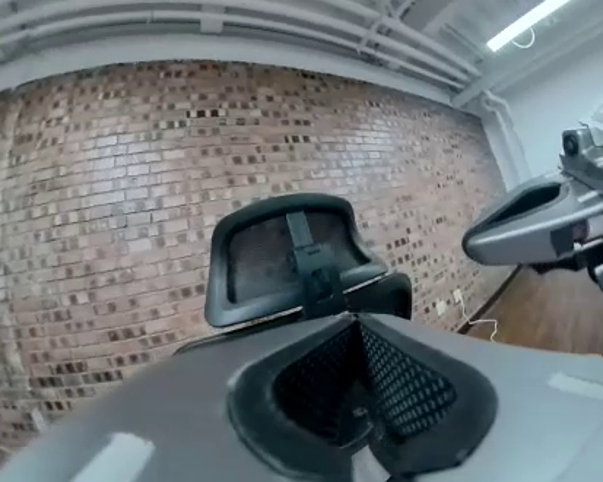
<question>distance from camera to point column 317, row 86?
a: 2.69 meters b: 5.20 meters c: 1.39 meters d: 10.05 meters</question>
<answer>c</answer>
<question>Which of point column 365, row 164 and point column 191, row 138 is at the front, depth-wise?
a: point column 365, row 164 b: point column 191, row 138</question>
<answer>b</answer>
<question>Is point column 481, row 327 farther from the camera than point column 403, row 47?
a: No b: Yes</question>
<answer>b</answer>
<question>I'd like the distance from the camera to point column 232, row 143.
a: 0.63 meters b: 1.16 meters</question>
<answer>b</answer>
